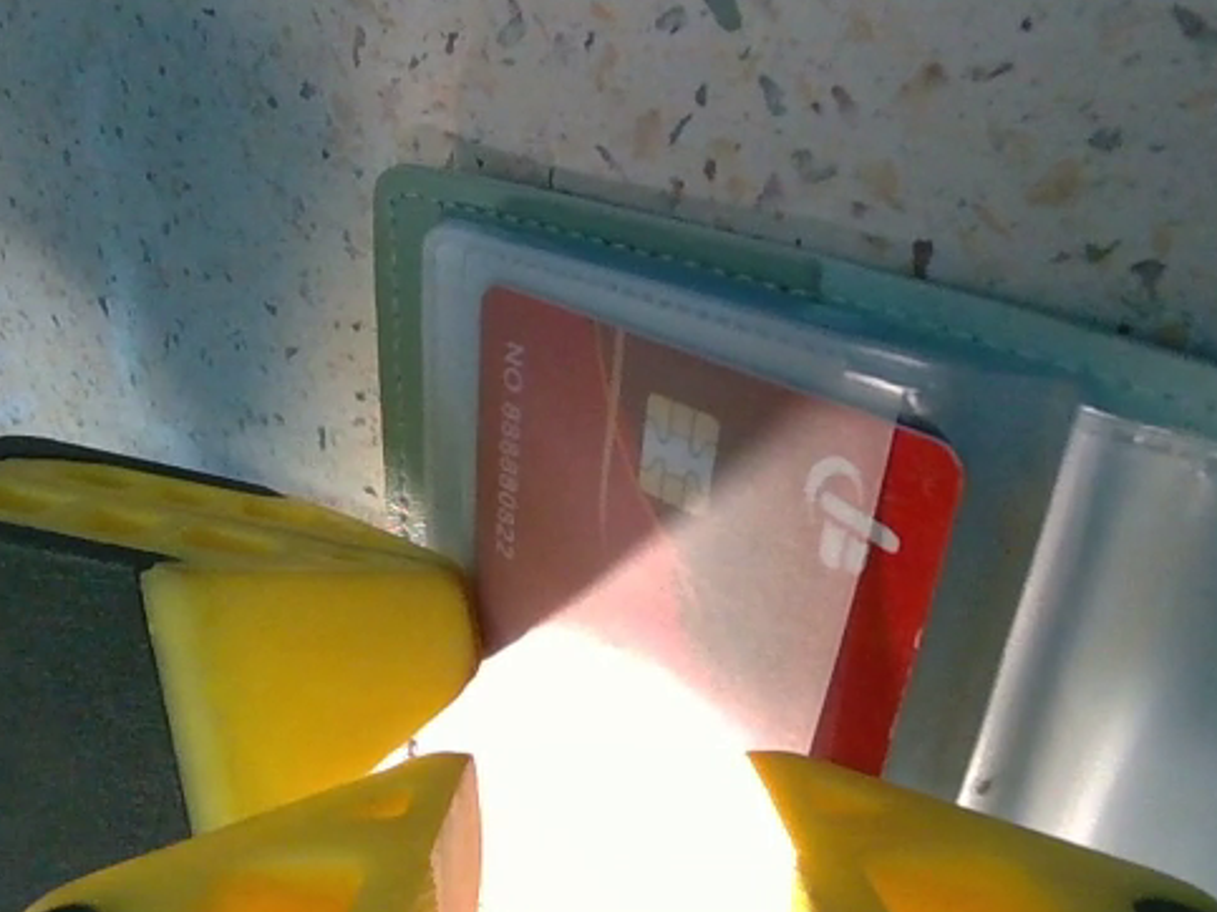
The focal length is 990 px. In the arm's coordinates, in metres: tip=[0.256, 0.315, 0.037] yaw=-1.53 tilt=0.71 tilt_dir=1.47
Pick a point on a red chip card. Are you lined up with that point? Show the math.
Red chip card: pixel (716, 502)
Where the gripper would land if it went straight down: (701, 723)
Offset right in the picture: about 0.001 m
Offset up in the picture: about 0.026 m
Picture right, in the arm's axes = (cos(yaw), sin(yaw)) = (cos(-1.53), sin(-1.53)) = (0.041, -0.999)
Picture up, in the arm's axes = (-sin(yaw), cos(yaw)) = (0.999, 0.041)
Move = offset right * picture right + offset up * picture up = 0.001 * (0.041, -0.999) + 0.026 * (0.999, 0.041) = (0.026, 0.000) m
New position = tip + move = (0.256, 0.315) + (0.026, 0.000) = (0.282, 0.315) m
Length of the move = sqrt(0.026^2 + 0.000^2) = 0.026 m
Lined up (within 0.02 m)? 0.026 >= 0.02, so no
